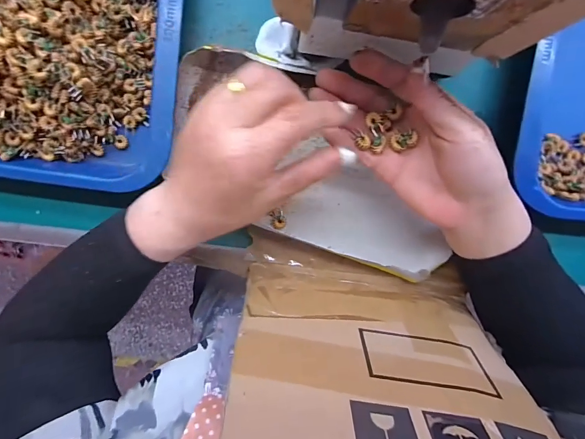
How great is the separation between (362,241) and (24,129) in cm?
32.1

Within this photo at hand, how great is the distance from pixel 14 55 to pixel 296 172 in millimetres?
229

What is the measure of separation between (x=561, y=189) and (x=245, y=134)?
12.14 inches

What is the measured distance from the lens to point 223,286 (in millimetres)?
440

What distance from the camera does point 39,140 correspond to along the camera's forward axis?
0.308 metres

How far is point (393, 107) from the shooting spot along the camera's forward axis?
10.82 inches

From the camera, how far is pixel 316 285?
0.337 metres

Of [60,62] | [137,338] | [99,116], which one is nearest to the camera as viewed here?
[60,62]

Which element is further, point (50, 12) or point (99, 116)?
point (99, 116)

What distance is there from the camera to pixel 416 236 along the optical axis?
0.343 meters

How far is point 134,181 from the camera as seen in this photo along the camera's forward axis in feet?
0.996

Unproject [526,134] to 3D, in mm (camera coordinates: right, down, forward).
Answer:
(198, -72, 310)

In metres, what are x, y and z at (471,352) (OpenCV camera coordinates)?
(0.142, 0.105, 0.288)

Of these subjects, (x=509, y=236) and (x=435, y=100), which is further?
(x=509, y=236)

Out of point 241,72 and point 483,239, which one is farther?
point 483,239

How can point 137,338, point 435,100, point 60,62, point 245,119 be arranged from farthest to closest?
point 137,338 → point 60,62 → point 435,100 → point 245,119

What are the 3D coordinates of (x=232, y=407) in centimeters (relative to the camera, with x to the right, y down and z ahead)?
(-3.5, 10.9, 20.5)

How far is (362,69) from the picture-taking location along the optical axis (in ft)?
0.851

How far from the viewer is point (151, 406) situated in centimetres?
24.5

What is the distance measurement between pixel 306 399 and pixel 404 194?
168 millimetres

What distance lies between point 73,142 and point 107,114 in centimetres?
4.0

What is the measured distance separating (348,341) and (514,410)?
116mm

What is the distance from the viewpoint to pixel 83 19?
27.3 centimetres
